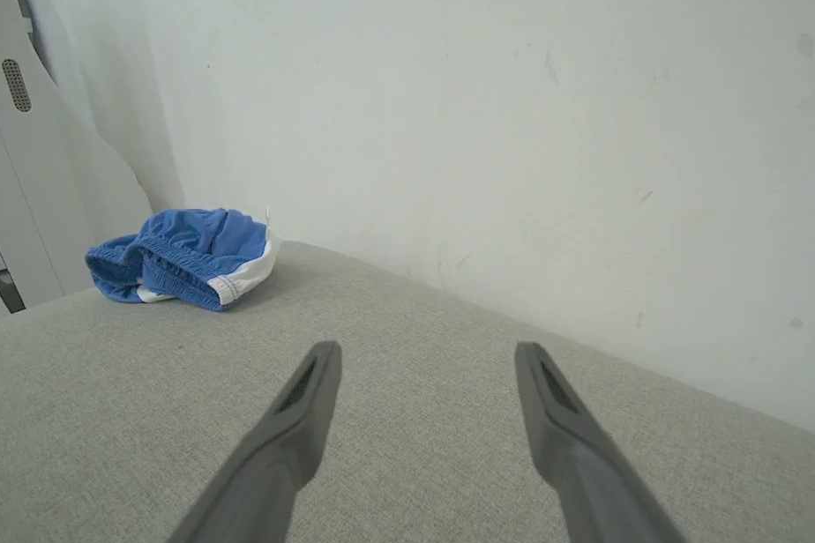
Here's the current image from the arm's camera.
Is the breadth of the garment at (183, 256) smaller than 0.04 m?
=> nope
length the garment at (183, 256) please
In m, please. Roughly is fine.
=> around 0.17 m
